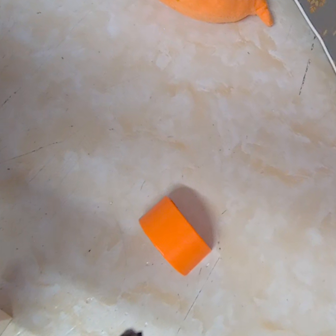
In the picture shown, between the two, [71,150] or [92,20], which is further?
[92,20]

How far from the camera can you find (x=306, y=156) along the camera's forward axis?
0.307 m

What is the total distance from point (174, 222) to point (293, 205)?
11.6cm

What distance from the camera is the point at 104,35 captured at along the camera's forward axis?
378 millimetres

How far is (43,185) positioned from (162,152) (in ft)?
0.369

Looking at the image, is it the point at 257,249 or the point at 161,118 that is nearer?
the point at 257,249

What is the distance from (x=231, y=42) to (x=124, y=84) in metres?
0.122

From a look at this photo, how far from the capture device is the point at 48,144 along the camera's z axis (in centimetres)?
35.5

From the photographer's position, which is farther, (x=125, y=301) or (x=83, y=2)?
(x=83, y=2)

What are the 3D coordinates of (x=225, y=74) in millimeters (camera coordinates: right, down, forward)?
(63, -93, 345)

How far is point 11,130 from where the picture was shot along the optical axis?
365 millimetres

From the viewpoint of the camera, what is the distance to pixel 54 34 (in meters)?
0.387

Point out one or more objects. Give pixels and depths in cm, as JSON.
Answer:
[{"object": "worktop", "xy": [34, 112], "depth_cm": 36.6}]

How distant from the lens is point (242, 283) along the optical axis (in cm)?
28.9

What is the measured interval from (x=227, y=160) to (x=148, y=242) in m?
0.104

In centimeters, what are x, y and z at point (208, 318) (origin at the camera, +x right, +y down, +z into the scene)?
(3.7, 12.4, 28.8)

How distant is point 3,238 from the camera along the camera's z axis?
0.337m

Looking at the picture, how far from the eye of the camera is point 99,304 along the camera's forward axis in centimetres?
30.8
